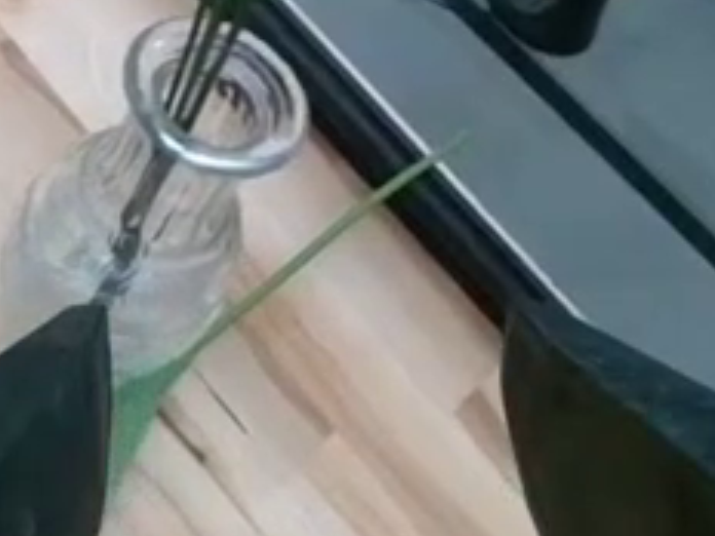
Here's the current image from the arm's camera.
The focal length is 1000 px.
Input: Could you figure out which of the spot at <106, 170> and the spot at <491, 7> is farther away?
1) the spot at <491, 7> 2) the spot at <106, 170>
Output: 1)
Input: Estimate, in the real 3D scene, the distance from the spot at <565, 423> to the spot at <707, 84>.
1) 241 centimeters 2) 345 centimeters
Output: 1)
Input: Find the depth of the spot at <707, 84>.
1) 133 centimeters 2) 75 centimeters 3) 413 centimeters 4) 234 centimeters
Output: 4)
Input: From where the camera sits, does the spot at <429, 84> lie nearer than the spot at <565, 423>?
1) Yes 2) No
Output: 2)
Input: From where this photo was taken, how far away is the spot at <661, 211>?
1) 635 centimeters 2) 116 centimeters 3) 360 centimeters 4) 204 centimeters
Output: 4)
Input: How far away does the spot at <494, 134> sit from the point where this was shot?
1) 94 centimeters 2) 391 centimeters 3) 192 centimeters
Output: 3)
